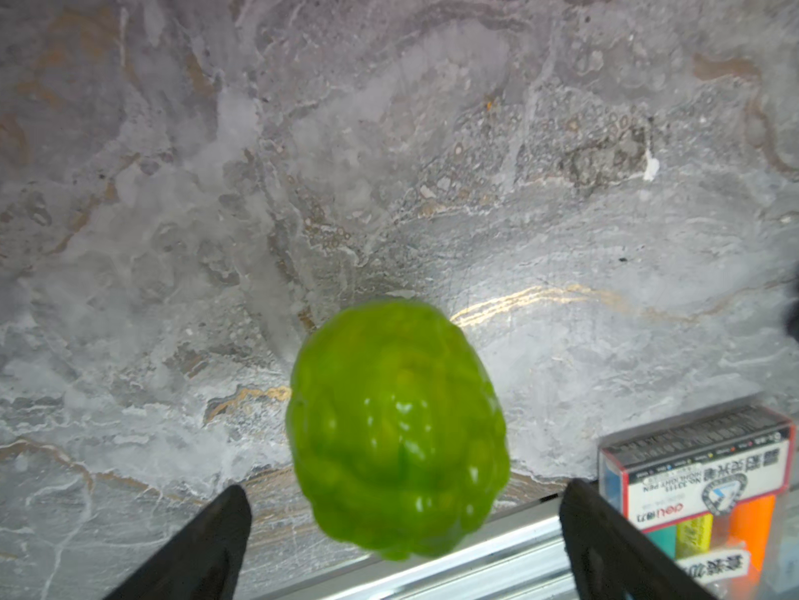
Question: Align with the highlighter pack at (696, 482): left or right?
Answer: I'm going with right.

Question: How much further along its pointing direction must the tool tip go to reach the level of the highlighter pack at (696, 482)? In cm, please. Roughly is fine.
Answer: 5 cm more.

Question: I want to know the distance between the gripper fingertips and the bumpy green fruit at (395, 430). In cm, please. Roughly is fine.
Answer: Roughly 3 cm.

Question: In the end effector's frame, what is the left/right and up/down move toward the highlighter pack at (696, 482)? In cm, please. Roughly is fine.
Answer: Move 15 cm right and 6 cm down.

